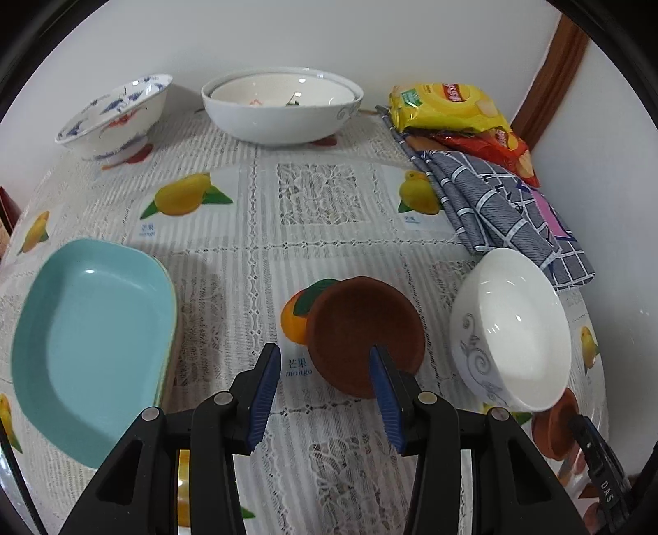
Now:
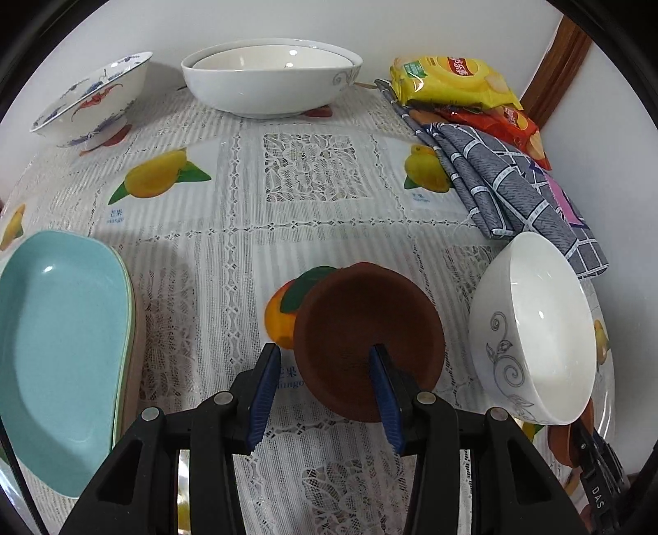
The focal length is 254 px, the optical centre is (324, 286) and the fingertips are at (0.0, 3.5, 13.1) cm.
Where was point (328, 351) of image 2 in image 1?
[332, 345]
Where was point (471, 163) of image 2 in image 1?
[458, 188]
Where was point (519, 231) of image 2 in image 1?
[499, 246]
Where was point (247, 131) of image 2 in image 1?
[262, 160]
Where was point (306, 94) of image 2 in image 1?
[313, 127]
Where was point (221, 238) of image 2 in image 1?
[243, 254]
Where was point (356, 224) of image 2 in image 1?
[356, 244]
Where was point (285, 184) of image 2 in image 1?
[296, 209]
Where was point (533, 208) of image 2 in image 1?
[511, 226]
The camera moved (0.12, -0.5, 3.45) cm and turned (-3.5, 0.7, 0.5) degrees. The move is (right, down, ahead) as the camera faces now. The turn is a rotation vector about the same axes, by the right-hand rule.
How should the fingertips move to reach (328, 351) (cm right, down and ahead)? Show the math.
Same point in image 1: (332, 345)
Lens distortion: small
Without the rotation = (332, 345) rotated by (3.5, -0.7, -0.5) degrees = (329, 329)
Shift in y = 329 - 351 = -22 px
Pixels from centre = 329 - 286 = 43 px
Depth = (focal length * move down - pixels from centre * move ahead) / shift = (254 * (-0.5) - 43 * 3.45) / (-22) = (-127 - 148.35) / (-22) = -275.35 / (-22) = 12.5 cm
Right of the camera = (x - centre x) * depth / focal length = (328 - 324) * 12.5 / 254 = 0.2 cm
Down from the camera = (y - centre y) * depth / focal length = (351 - 286) * 12.5 / 254 = 3.2 cm
Offset = (right, down, depth) - fingertips = (0.2, 3.2, 12.5) - (0.0, 3.5, 13.1) = (0.2, -0.3, -0.6) cm
Is that point where the fingertips would close? yes
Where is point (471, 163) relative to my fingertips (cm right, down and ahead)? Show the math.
Same point in image 1: (458, 188)
Lens distortion: too large to triangulate
Depth: about 18.3 cm
Right of the camera: about 13.4 cm
Down from the camera: about -11.2 cm
Offset = (right, down, depth) - fingertips = (13.4, -11.2, 18.3) - (0.0, 3.5, 13.1) = (13.4, -14.7, 5.2) cm
Is that point where the fingertips would close? no
